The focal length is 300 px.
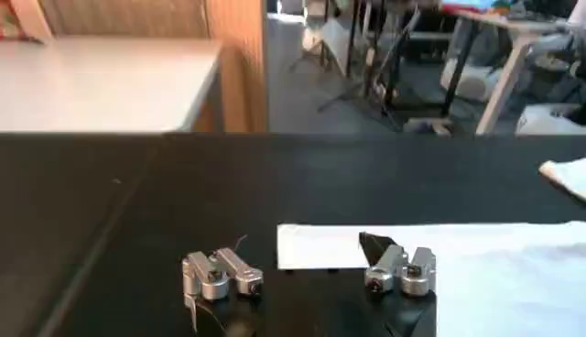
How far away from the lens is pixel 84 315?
242 mm

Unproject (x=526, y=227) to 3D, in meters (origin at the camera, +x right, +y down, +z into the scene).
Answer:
(0.253, 0.063, 0.322)

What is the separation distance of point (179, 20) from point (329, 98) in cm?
186.0

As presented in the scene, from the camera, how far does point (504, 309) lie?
0.818ft

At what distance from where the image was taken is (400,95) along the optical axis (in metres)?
2.757

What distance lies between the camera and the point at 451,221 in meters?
0.332

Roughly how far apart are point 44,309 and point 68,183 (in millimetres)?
176

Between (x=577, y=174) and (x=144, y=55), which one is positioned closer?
(x=577, y=174)

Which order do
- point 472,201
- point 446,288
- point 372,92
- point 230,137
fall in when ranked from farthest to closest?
point 372,92 → point 230,137 → point 472,201 → point 446,288

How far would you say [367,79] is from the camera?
253.9 cm

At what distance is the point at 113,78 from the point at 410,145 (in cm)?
64.7

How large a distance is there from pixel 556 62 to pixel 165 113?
10.895ft

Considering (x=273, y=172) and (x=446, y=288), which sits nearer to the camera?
(x=446, y=288)

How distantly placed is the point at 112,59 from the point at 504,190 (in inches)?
35.44

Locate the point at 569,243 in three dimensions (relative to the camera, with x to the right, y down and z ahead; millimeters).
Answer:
(283, 76, 306)

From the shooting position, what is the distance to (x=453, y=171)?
40.5cm

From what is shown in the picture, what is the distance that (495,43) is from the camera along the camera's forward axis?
8.789 ft

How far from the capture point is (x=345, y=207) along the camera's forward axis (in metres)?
0.347

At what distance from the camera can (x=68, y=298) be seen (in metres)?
0.252

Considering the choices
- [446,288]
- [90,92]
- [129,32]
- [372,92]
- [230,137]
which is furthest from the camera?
[372,92]

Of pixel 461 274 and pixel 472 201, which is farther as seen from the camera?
pixel 472 201

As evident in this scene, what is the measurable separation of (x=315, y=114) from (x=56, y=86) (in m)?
1.987

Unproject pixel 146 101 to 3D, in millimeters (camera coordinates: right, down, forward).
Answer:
(-279, -130, 579)
